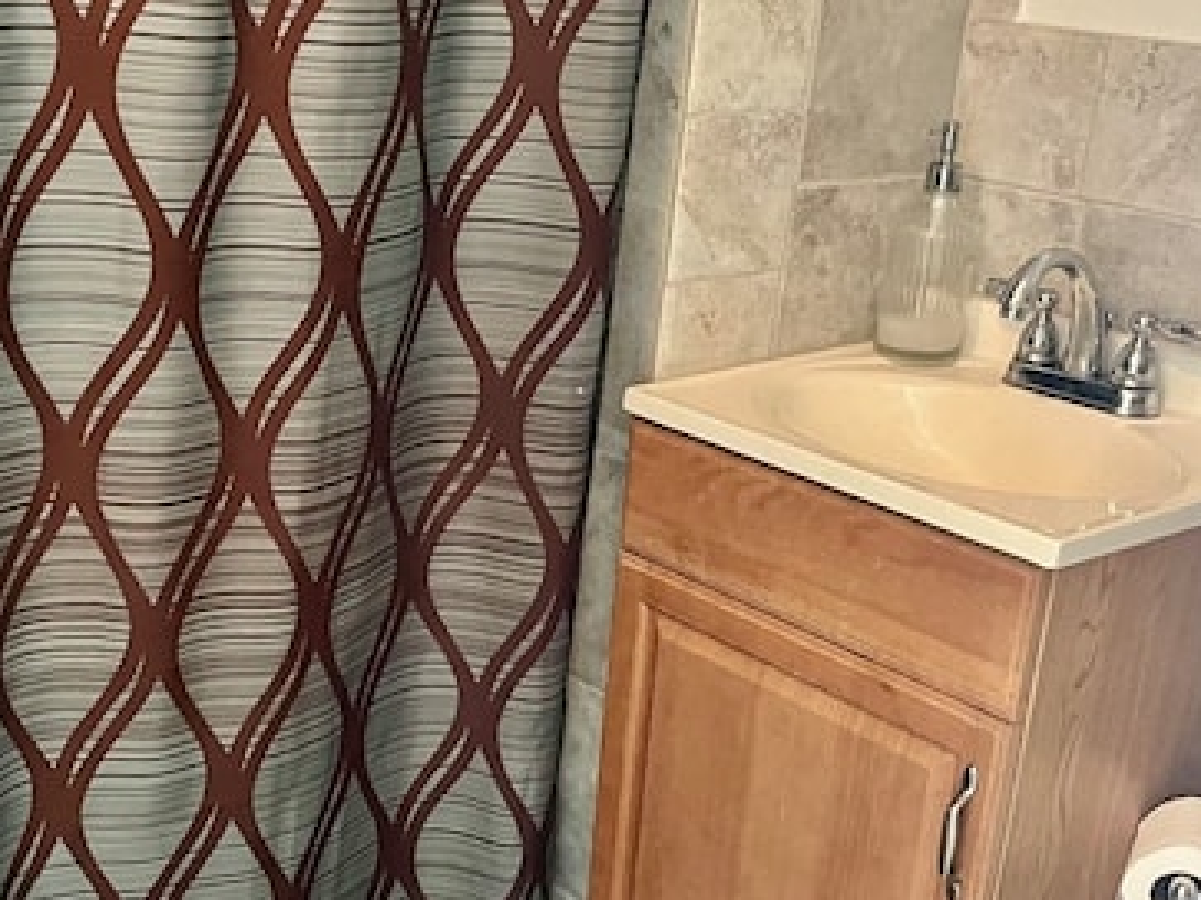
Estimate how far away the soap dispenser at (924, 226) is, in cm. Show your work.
Edge pixels: (945, 121), (927, 361)
True span: about 24.5 cm
Span in the image = sqrt((945 - 927)^2 + (361 - 121)^2) = 241 px
Focal length: about 1910 px
Distance from the camera = focal length * true span / span in the image = 1910 * 24.5 / 241 = 194.2 cm
